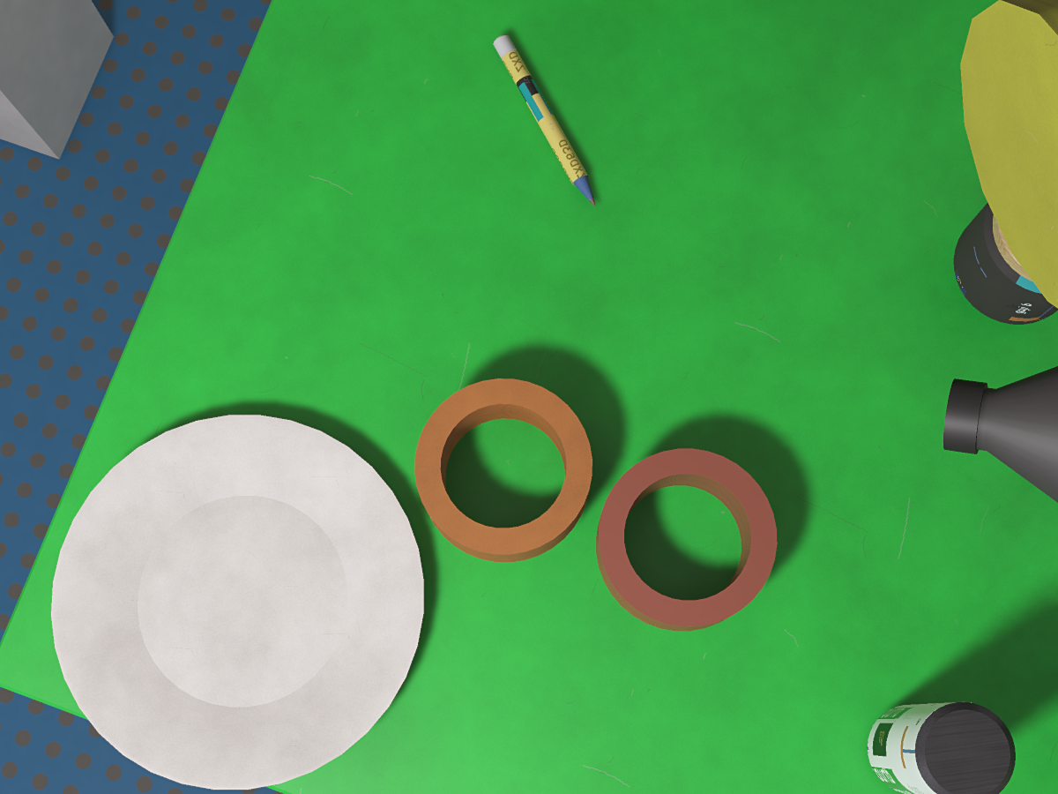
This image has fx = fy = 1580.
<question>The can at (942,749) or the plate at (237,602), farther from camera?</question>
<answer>plate</answer>
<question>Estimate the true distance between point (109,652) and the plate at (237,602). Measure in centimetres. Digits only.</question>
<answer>8.2</answer>
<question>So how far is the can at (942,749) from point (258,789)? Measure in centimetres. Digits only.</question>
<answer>115.1</answer>
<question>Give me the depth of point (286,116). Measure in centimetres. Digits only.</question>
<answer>104.8</answer>
